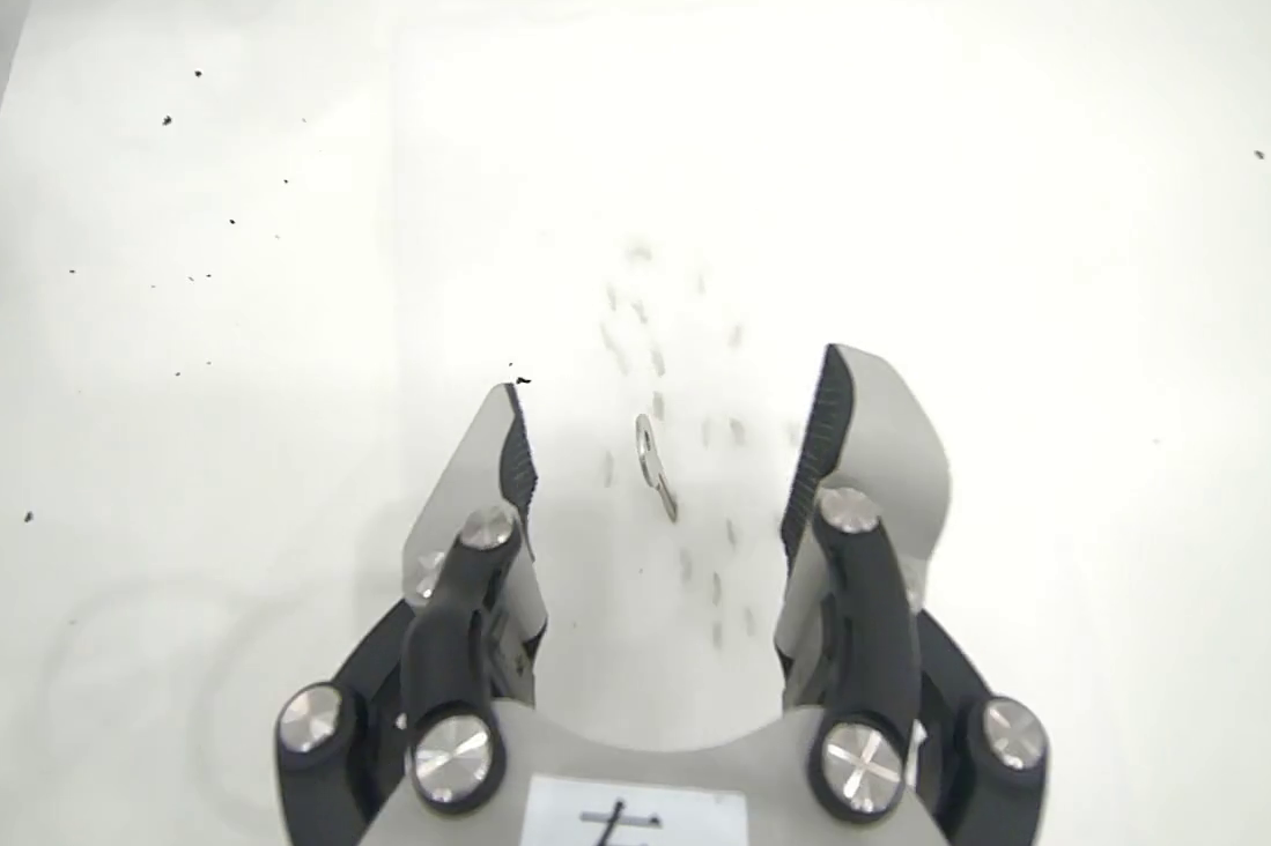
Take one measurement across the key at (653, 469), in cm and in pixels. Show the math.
Real size ≈ 3.1 cm
Edges: (636, 416), (670, 520)
Apparent size = sqrt((670 - 636)^2 + (520 - 416)^2) = 109 px
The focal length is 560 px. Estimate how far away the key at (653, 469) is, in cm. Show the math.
Depth = focal length * real size / apparent size = 560 * 3.1 / 109 = 15.9 cm
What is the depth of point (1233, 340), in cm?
18.3
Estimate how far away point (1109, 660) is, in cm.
15.6
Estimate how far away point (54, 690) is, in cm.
14.1
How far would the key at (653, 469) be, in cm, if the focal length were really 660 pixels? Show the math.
Depth = focal length * real size / apparent size = 660 * 3.1 / 109 = 18.8 cm
